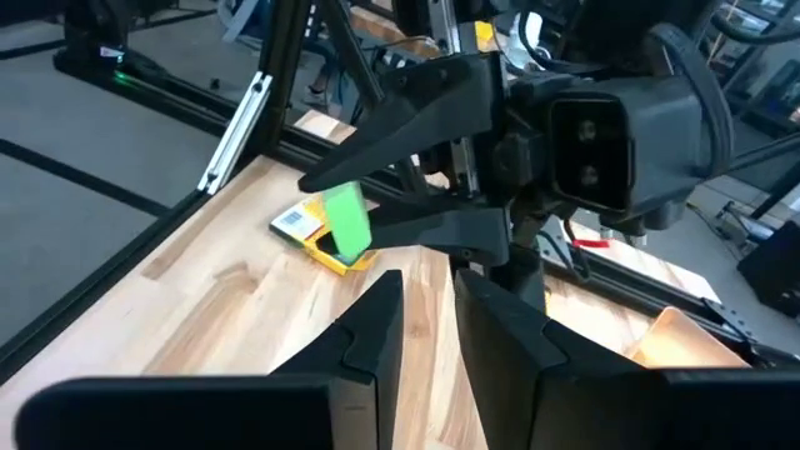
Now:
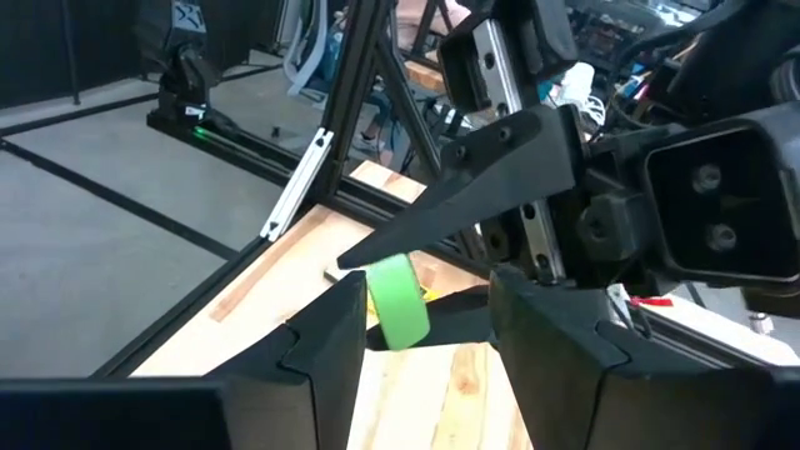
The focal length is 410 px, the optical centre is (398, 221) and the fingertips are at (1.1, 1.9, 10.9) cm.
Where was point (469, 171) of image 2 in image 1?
[410, 102]
